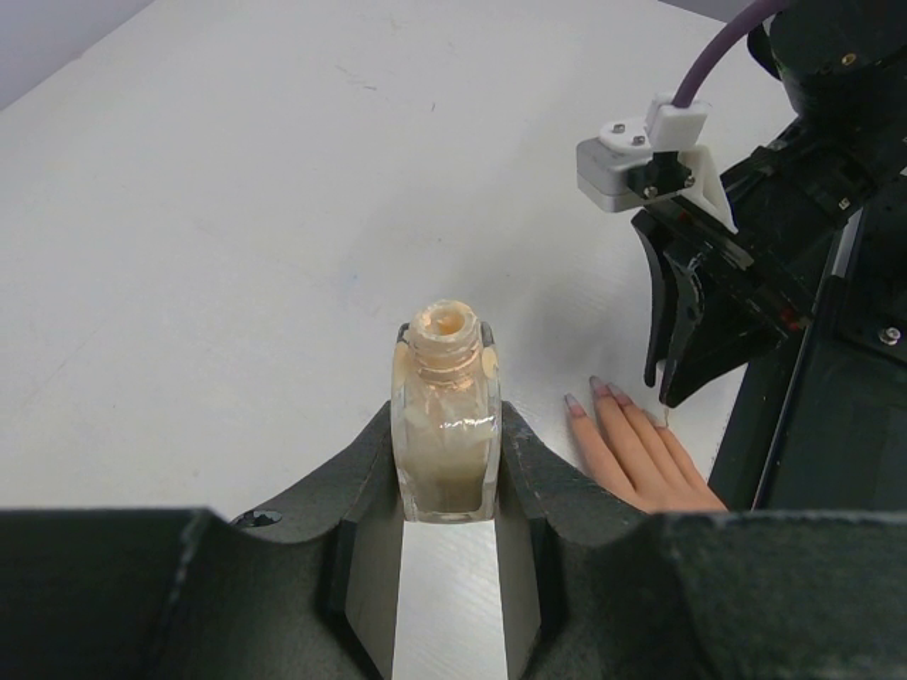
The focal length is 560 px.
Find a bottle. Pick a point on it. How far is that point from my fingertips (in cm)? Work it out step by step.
Where the fingertips would meet: at (450, 413), depth ≈ 14.9 cm
Bottle: at (445, 393), depth ≈ 11.3 cm
Forward = object depth − fingertip depth = 11.3 − 14.9 = -3.6 cm
Right of the fingertips ≈ -0.1 cm
Down from the fingertips ≈ -0.8 cm
Total distance = √(forward² + right² + down²) = √((-3.6)² + (-0.1)² + (-0.8)²) = 3.7 cm
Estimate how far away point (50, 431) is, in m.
0.383
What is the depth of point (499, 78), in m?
0.557
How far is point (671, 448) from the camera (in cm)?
37.4
